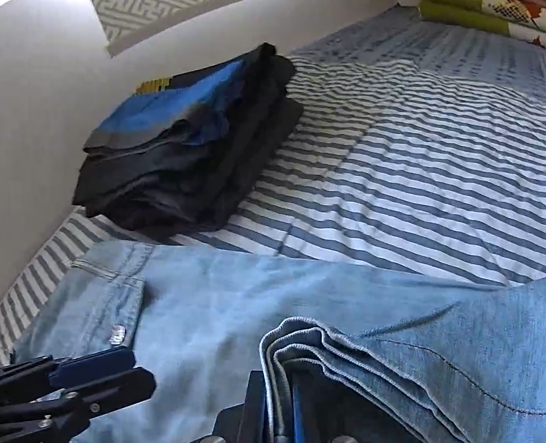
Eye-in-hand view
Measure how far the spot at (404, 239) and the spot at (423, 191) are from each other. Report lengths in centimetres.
The distance is about 7.1 cm.
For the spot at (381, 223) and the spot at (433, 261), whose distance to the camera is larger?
It would be the spot at (381, 223).
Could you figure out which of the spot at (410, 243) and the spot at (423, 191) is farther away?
The more distant is the spot at (423, 191).
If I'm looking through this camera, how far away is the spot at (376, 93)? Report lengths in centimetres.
Approximately 50.7 cm.
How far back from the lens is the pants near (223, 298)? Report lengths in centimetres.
Close to 24.8 cm.
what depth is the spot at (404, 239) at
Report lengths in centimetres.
Depth: 26.9 cm.
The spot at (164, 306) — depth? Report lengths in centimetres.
I'd say 25.6 cm.
